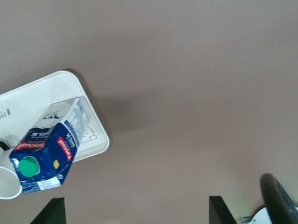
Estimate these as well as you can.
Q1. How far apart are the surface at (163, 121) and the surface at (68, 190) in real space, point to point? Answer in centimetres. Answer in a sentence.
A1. The surface at (68, 190) lies at a distance from the surface at (163, 121) of about 33.3 centimetres.

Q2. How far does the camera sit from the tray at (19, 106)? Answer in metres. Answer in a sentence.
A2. Seen from the camera, the tray at (19, 106) lies at a depth of 0.567 metres.

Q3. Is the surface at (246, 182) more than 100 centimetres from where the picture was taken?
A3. No.

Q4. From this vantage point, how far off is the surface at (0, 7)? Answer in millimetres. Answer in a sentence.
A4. The depth of the surface at (0, 7) is 483 millimetres.

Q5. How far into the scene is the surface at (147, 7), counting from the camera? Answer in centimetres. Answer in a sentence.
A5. In this image, the depth of the surface at (147, 7) is roughly 47.9 centimetres.

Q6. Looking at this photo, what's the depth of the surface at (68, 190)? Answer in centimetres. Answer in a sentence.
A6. The range from the camera to the surface at (68, 190) is 67.3 centimetres.

